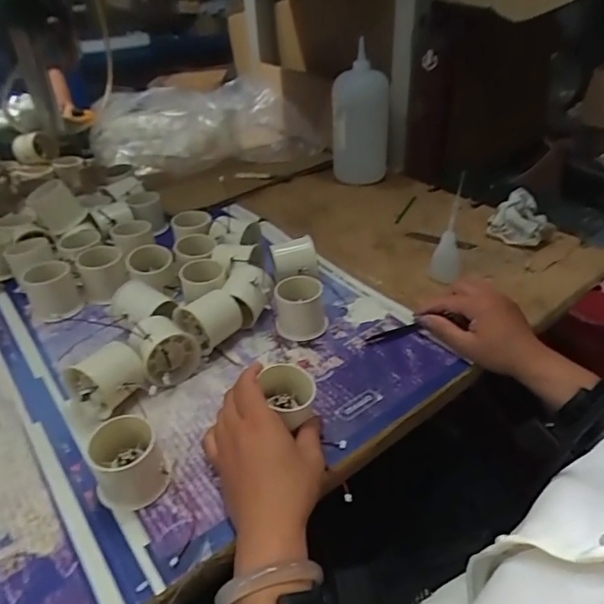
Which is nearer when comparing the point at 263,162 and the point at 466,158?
the point at 263,162

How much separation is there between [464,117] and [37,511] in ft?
3.076

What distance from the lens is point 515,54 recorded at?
954 mm

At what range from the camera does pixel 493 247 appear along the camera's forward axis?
0.675m

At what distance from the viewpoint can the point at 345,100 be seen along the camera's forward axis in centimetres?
82.3

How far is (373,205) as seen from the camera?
0.802 meters

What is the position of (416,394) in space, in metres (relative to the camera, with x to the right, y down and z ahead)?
(0.108, 0.087, 0.463)

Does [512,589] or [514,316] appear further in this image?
[514,316]

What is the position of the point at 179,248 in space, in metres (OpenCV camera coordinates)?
(-0.148, -0.065, 0.594)

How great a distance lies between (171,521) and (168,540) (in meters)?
0.014

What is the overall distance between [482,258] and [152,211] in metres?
0.471

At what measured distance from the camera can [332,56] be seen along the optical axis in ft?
3.507

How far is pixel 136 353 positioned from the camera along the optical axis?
0.470 metres

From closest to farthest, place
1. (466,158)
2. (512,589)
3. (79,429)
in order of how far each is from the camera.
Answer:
(512,589) → (79,429) → (466,158)

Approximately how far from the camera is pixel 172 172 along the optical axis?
882 millimetres

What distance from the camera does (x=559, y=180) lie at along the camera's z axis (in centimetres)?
120.3

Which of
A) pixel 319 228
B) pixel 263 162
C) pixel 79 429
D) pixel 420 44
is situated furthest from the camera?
pixel 263 162

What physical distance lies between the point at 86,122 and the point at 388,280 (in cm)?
89.6

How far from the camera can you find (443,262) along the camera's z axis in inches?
23.40

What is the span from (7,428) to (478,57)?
36.32 inches

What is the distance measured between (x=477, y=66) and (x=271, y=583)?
918mm

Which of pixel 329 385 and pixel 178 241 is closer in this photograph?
pixel 329 385

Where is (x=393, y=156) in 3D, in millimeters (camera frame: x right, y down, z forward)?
(167, -267, 904)
